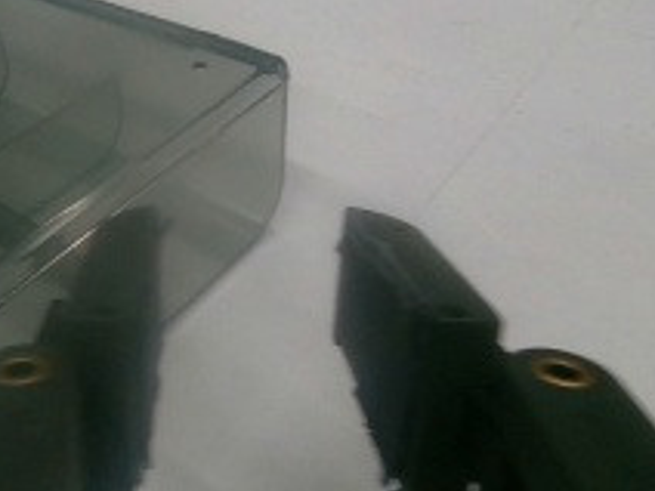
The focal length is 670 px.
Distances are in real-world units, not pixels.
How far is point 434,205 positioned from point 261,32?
11.7 centimetres

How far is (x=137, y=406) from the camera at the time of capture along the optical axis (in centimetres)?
7.2

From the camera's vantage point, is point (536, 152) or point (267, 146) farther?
point (536, 152)

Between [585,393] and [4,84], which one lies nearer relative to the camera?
[585,393]

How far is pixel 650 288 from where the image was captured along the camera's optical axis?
18.1 centimetres

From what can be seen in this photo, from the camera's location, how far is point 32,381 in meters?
0.065

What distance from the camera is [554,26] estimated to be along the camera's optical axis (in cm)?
28.0

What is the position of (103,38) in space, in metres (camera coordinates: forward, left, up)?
(0.190, 0.066, 0.062)

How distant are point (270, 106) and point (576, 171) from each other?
0.101 meters

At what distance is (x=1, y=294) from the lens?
0.096m

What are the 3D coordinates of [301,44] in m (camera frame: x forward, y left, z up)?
(0.263, 0.011, 0.078)

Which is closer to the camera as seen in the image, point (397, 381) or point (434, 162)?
point (397, 381)

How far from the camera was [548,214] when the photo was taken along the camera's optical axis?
0.651ft

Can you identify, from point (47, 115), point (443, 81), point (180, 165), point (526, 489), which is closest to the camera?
point (526, 489)

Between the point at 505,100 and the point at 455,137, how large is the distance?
0.029 meters

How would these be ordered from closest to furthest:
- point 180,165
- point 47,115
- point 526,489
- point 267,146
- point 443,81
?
point 526,489
point 180,165
point 267,146
point 47,115
point 443,81

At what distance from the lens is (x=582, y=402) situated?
2.74 inches

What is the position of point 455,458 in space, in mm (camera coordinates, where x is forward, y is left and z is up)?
(79, -14, -24)

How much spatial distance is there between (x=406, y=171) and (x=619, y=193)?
0.191 feet

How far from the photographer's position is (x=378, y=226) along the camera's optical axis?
9.4 cm

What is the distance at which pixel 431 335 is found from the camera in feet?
0.245

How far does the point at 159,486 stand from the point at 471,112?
159 millimetres

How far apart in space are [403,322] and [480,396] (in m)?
0.011
